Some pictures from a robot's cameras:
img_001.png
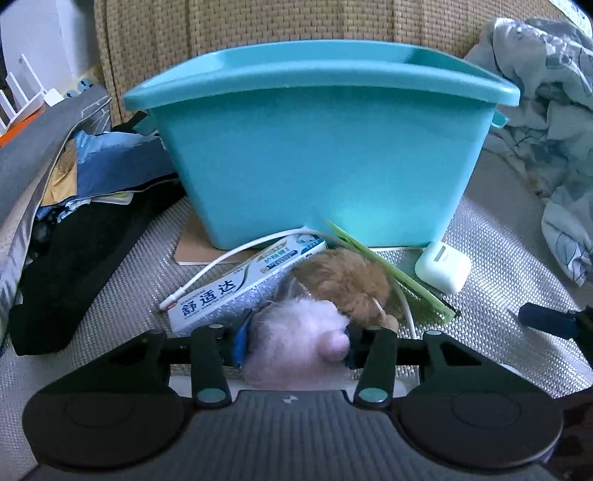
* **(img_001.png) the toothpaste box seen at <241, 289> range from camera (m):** 0.173
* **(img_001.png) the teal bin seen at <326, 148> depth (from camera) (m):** 0.157
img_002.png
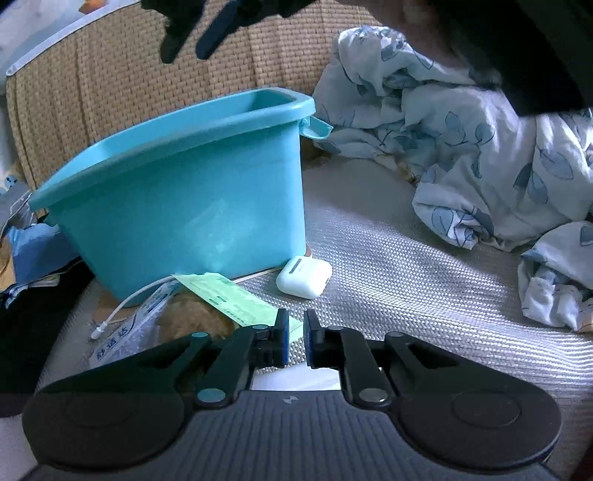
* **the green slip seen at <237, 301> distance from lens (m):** 0.202
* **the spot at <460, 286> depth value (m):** 0.213
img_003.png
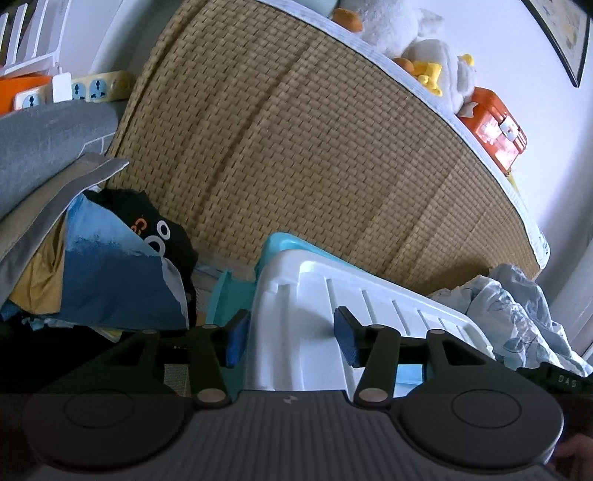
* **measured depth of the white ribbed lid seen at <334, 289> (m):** 0.198
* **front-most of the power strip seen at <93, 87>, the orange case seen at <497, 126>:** power strip
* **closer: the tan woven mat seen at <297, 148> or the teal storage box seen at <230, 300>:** teal storage box
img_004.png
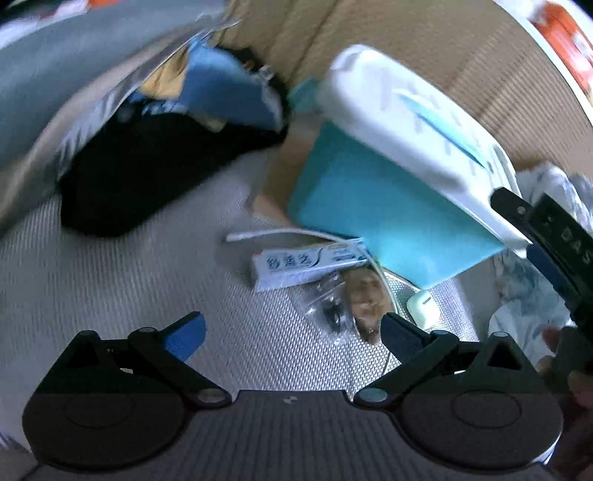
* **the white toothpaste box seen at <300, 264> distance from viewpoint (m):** 0.249
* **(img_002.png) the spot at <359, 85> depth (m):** 0.353
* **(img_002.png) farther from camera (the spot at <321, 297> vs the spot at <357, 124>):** spot at <357, 124>
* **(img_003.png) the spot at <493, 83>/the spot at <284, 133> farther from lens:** spot at <493, 83>
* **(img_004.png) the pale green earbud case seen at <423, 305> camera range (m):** 0.299
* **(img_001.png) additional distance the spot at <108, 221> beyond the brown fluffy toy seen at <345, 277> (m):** 0.101
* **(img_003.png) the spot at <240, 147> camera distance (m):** 0.372
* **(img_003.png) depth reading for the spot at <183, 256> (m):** 0.346
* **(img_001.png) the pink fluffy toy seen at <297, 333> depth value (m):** 0.114
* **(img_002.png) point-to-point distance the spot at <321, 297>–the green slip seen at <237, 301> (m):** 0.073
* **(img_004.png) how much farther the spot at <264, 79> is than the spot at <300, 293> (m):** 0.115
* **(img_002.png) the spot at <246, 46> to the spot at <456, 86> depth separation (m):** 0.176
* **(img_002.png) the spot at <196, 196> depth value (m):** 0.199
